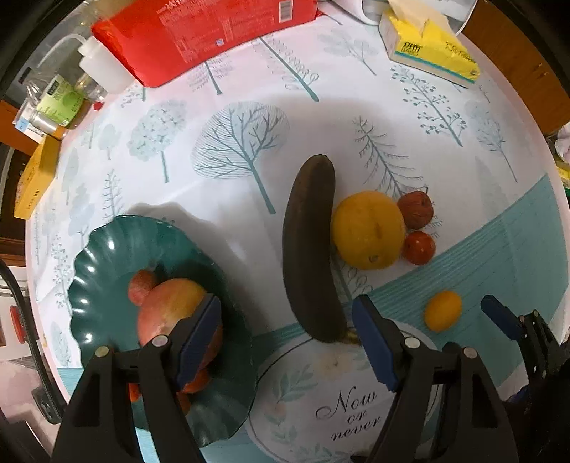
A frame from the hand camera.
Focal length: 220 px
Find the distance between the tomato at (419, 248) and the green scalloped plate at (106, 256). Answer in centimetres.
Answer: It's about 28.7 centimetres.
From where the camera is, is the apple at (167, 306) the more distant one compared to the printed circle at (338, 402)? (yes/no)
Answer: No.
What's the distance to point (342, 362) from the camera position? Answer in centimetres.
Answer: That's 16.0 centimetres.
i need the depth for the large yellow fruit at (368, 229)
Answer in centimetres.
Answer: 12.1 centimetres or so.
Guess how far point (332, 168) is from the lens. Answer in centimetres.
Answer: That's 15.9 centimetres.
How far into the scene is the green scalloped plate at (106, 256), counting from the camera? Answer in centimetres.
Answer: Roughly 17.2 centimetres.
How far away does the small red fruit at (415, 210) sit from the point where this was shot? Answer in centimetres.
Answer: It's 14.4 centimetres away.
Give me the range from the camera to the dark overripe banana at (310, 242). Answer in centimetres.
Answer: It's about 14.4 centimetres away.
